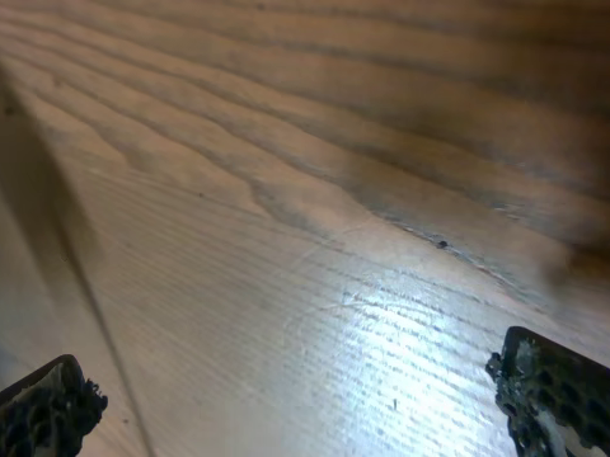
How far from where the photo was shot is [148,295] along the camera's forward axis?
8.25 inches

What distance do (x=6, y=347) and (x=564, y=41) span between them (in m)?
0.399

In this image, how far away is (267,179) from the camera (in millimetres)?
159

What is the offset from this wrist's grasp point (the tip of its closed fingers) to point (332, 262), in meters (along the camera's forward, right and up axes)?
(0.055, 0.016, 0.022)

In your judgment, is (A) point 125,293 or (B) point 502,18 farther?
(A) point 125,293

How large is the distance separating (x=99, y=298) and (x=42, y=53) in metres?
0.146

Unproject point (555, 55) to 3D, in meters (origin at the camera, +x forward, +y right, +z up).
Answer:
(0.107, 0.063, 0.044)

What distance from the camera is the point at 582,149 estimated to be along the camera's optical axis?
108mm

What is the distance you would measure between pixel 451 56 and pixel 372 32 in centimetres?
2.6

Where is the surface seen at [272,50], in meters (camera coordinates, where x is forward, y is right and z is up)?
(0.148, -0.012, 0.065)

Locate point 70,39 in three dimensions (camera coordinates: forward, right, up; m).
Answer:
(0.210, -0.125, 0.101)

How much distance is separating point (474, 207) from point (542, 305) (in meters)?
0.032

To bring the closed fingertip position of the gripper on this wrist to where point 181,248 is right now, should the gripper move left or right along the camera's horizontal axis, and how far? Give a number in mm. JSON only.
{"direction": "left", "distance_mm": 52}

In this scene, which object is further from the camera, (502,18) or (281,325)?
(281,325)

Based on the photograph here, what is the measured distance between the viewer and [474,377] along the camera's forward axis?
131mm

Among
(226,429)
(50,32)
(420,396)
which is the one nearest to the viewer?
(420,396)

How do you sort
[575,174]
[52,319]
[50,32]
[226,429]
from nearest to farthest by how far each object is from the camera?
[575,174] → [226,429] → [50,32] → [52,319]

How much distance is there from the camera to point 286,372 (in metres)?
0.170

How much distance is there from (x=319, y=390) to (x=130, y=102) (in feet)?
0.513

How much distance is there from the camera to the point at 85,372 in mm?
257

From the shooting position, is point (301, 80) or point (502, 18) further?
point (301, 80)

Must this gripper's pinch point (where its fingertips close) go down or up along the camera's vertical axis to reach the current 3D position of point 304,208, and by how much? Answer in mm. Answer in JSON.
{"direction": "up", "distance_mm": 42}

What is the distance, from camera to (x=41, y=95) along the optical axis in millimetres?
232

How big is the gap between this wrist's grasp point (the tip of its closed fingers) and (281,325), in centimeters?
7.2

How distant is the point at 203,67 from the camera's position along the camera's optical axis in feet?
0.545

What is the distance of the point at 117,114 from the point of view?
0.199 m

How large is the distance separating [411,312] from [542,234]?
0.149 ft
